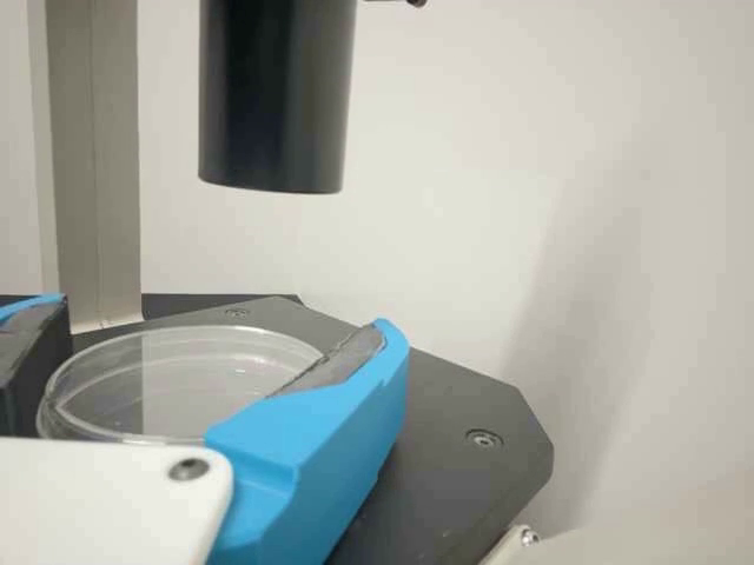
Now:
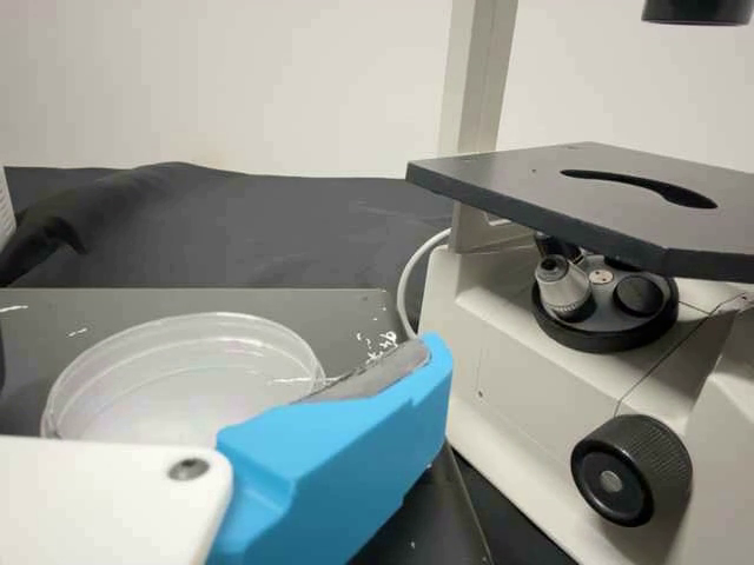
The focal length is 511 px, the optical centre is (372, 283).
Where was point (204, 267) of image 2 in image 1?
out of view
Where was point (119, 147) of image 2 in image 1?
out of view
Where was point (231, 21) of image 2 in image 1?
out of view
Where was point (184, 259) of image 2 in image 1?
out of view
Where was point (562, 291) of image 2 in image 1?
out of view
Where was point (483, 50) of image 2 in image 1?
[73, 172]
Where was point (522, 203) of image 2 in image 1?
out of view
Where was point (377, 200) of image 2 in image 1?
hidden
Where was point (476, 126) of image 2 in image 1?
[89, 272]
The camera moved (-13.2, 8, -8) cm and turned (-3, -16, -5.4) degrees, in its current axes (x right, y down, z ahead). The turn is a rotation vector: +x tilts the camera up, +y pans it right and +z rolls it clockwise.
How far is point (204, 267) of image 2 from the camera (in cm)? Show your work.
In image 1: out of view, so can't triangulate
Depth by eye ≈ 57.4 cm
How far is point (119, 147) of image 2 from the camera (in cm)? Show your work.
In image 1: out of view, so can't triangulate
Depth by eye ≈ 96.3 cm
